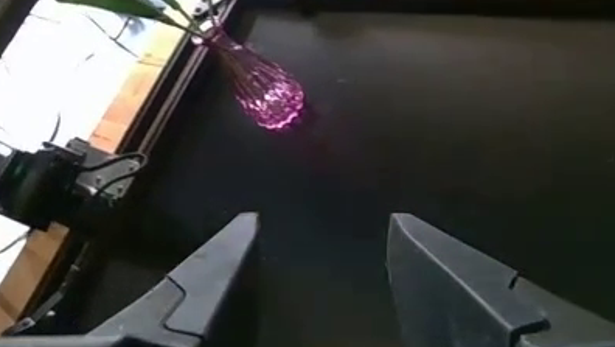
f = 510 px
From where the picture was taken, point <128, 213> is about 65.6 centimeters away.
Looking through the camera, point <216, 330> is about 6.2 centimeters away.
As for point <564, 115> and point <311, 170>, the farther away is point <311, 170>.
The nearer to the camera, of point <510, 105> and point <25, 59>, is point <510, 105>.
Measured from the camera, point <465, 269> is 8.0 centimeters away.
